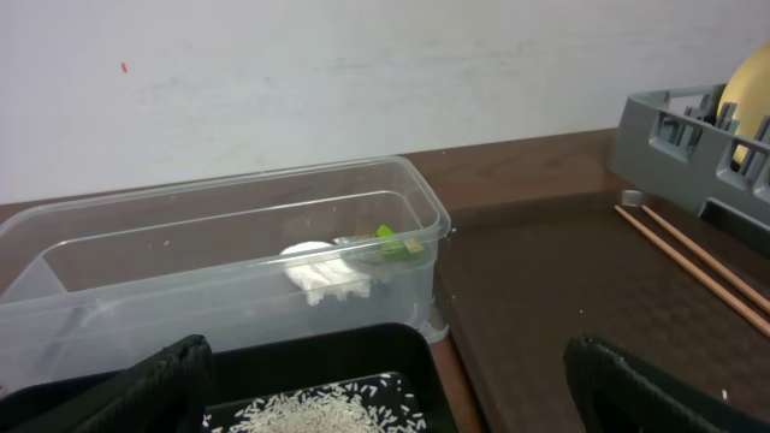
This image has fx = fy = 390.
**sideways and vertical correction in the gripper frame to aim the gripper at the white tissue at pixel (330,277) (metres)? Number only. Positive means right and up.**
-0.04, -0.08

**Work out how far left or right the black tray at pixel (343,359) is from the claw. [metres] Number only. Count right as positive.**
-0.03

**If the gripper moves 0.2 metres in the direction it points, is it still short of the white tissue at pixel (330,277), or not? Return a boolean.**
false

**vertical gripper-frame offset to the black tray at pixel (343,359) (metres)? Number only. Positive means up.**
-0.13

